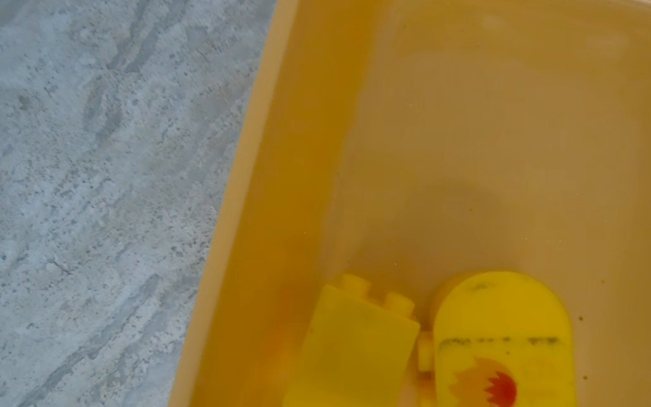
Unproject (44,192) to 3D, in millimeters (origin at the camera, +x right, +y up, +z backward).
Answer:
(-120, 3, -185)

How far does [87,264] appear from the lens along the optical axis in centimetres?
17.8

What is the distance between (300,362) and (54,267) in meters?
0.121

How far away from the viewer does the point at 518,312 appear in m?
0.119

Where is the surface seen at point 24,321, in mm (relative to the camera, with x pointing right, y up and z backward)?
(-128, -48, -178)

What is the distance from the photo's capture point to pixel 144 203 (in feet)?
0.585

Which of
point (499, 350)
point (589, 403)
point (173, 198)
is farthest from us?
point (173, 198)

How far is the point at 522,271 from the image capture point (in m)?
0.150

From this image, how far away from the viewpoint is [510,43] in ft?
0.529

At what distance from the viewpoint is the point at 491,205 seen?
0.155 m

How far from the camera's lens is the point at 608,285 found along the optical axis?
14.5 centimetres

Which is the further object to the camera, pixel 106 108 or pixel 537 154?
pixel 106 108

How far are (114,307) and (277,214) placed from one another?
0.316 ft

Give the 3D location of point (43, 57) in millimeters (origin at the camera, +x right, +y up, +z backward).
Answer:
(-122, 58, -194)

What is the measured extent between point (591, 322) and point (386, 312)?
0.079m

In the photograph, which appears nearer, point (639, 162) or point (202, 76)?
point (639, 162)

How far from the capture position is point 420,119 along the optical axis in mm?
163

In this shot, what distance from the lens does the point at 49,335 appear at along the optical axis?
17.6 centimetres

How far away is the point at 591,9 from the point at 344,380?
0.491 ft

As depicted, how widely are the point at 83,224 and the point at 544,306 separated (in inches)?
7.00

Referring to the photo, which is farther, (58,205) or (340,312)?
(58,205)

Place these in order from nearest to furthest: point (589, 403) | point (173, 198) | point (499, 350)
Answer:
point (499, 350)
point (589, 403)
point (173, 198)

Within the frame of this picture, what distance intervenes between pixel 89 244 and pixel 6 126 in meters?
0.063
